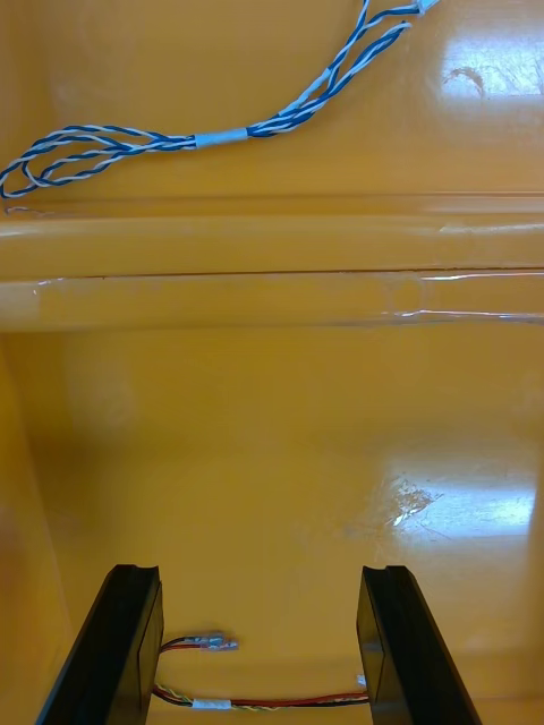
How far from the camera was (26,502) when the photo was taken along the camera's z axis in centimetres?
21.2

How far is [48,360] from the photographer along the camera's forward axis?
197 mm

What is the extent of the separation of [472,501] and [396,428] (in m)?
0.064

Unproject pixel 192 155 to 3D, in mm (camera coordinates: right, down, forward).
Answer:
(-27, -79, 171)

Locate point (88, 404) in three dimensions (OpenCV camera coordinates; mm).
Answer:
(-80, 20, 205)

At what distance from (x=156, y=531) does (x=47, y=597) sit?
0.202 feet

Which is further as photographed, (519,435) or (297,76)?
(519,435)

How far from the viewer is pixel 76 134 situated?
0.163 metres

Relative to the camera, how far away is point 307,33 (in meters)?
0.159

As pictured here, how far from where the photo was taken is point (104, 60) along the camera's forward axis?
0.522 ft

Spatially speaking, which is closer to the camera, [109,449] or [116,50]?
[116,50]

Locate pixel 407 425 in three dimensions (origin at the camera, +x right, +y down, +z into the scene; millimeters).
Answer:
(70, 31, 216)

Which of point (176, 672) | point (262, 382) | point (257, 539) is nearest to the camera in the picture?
point (262, 382)

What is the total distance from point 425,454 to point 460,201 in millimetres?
119

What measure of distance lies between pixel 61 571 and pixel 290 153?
0.235 metres

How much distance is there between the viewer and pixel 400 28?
0.157m

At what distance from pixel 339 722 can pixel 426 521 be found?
155mm

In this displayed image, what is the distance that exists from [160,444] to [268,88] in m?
0.157

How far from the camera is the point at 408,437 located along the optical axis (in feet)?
0.717

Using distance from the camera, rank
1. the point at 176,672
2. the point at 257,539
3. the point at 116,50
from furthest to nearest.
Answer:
1. the point at 176,672
2. the point at 257,539
3. the point at 116,50

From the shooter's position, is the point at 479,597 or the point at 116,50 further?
the point at 479,597

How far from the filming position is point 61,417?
0.677ft

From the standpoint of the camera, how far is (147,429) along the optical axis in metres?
0.211
